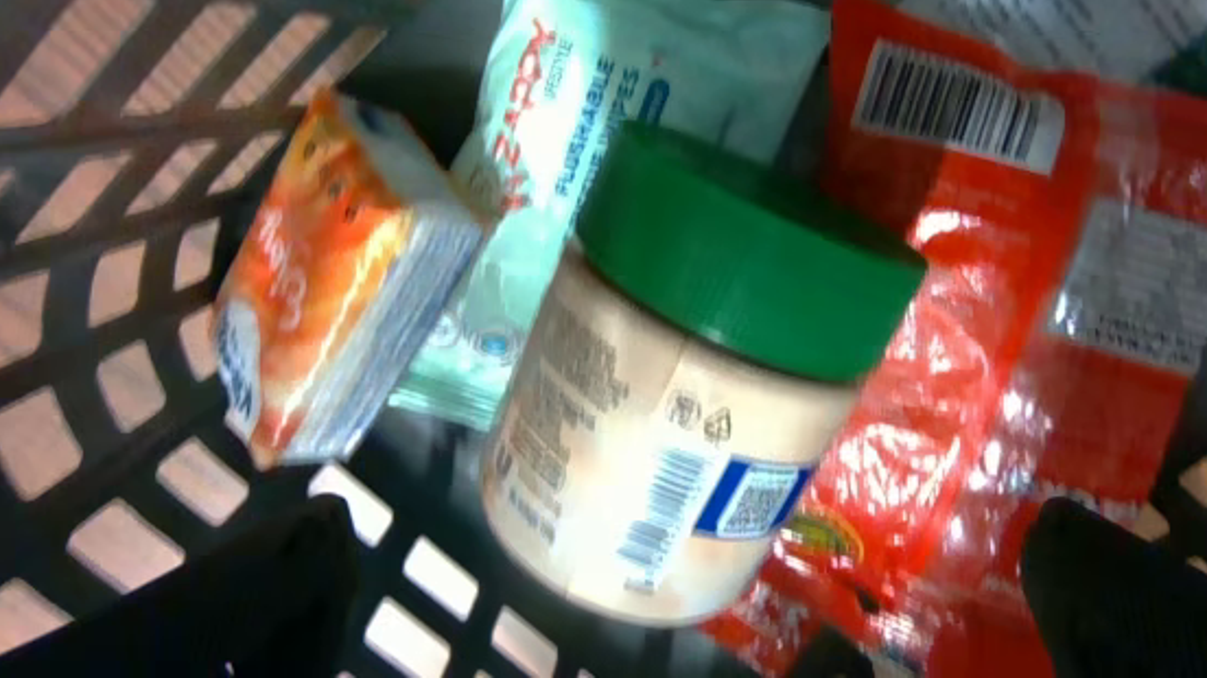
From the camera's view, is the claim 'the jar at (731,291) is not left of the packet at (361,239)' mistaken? no
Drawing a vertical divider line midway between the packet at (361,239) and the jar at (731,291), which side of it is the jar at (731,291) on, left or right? right
